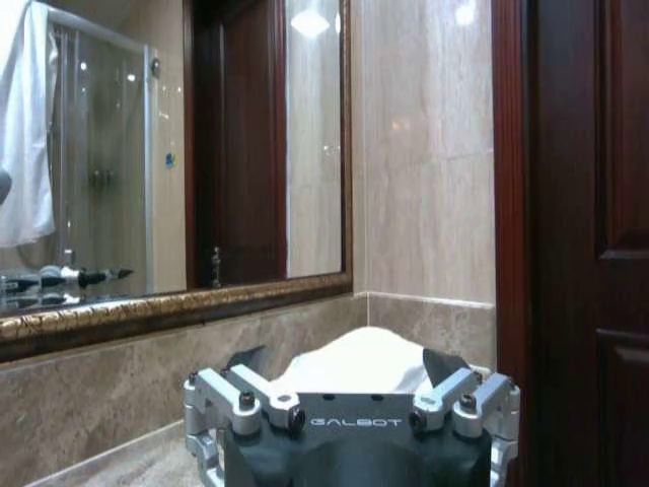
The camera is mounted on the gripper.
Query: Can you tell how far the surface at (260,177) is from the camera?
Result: Its depth is about 1499 mm.
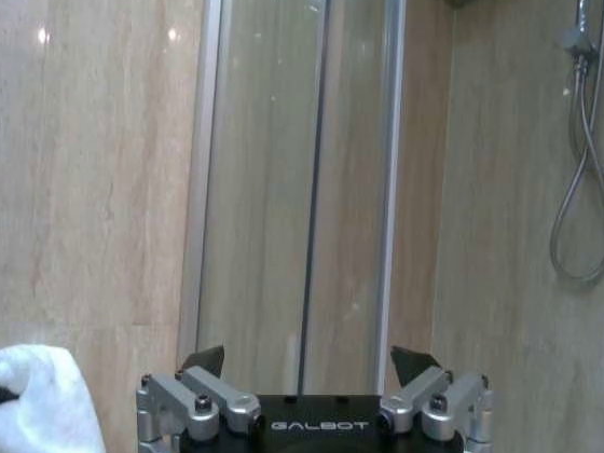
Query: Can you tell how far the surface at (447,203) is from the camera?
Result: Its depth is about 1217 mm.
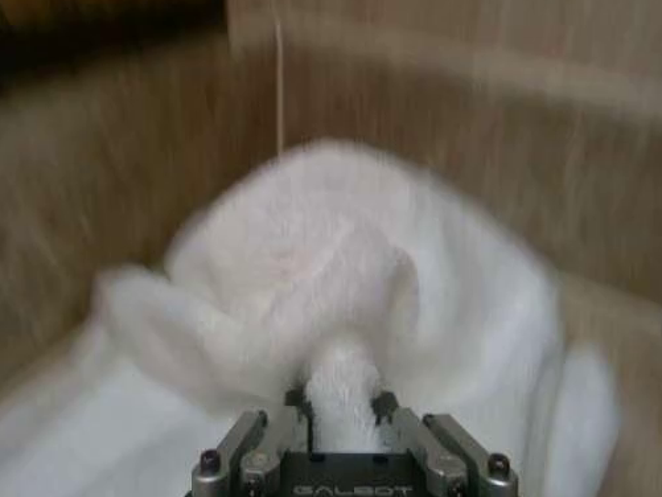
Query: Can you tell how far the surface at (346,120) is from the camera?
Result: Its depth is about 412 mm.
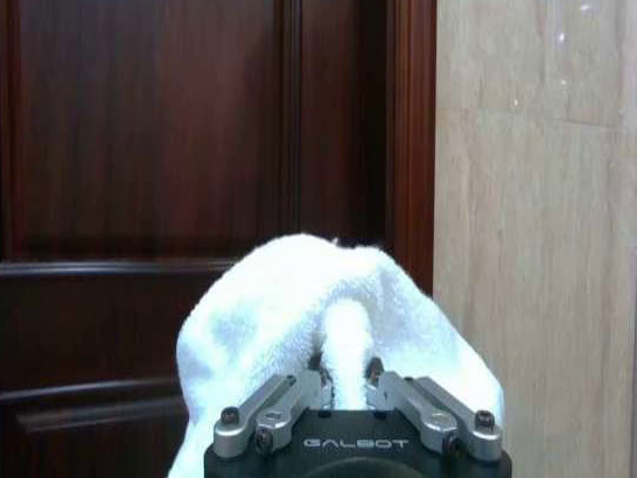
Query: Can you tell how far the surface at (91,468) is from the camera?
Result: Its depth is about 596 mm.
